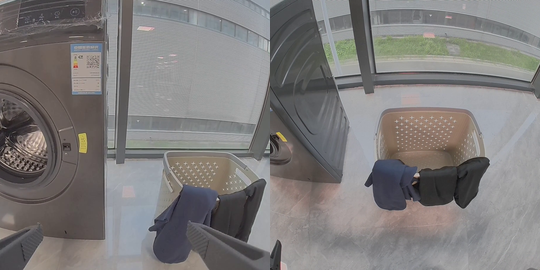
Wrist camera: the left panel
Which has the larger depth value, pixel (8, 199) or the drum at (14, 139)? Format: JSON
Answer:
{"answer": "drum at (14, 139)"}
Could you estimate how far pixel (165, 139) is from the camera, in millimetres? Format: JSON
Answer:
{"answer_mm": 1339}
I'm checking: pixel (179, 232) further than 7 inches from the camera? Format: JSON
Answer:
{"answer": true}
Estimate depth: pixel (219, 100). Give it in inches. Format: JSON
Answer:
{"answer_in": 50.6}
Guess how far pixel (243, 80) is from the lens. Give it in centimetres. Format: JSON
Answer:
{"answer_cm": 124.7}
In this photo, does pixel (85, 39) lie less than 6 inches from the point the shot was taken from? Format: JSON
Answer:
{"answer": false}
